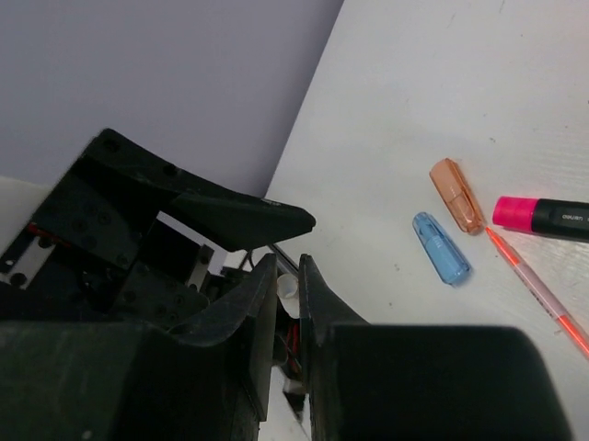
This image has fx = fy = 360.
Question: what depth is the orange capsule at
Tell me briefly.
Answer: Measured from the camera, the orange capsule is 14.0 inches away.

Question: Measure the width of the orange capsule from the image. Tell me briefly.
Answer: The span of the orange capsule from edge to edge is 1.0 inches.

